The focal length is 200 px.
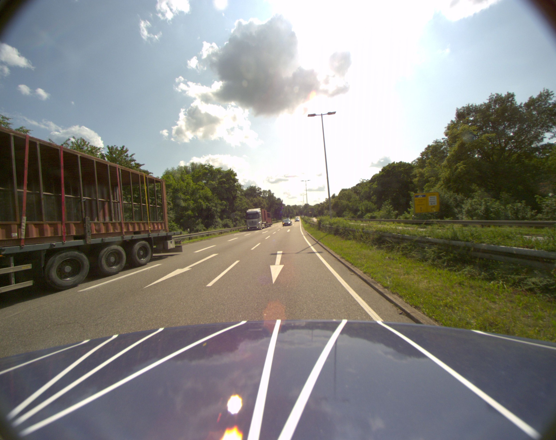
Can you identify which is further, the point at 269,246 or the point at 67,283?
the point at 269,246

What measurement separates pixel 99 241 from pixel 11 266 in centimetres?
198

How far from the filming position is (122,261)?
22.6ft

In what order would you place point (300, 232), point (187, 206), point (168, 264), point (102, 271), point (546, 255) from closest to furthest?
point (546, 255) → point (102, 271) → point (168, 264) → point (300, 232) → point (187, 206)

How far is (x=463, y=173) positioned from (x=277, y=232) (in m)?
22.8

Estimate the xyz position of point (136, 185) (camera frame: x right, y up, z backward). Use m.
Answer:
(-6.91, 1.78, -9.47)

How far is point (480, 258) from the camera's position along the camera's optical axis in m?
4.03

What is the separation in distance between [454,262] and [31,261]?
980 cm

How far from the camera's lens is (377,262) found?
20.6 ft

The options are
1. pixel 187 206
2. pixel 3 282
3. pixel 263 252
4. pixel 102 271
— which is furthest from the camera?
pixel 187 206

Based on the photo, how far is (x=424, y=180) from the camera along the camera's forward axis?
4038cm

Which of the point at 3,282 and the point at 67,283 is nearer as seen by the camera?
the point at 3,282

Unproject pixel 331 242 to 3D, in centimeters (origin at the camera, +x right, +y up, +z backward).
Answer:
(307, -121, -1139)

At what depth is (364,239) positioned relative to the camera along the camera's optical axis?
364 inches

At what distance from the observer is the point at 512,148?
82.9 ft

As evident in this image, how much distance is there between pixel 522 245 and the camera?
3735mm

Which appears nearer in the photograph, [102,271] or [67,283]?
[67,283]

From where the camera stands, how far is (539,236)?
10.8 m

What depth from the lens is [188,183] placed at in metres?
30.0

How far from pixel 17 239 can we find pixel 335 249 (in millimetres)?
9552

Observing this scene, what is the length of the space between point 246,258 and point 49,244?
19.3 ft

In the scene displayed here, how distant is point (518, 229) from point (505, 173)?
15.9 m

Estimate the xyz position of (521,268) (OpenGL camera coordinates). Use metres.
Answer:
(4.13, -0.78, -3.33)
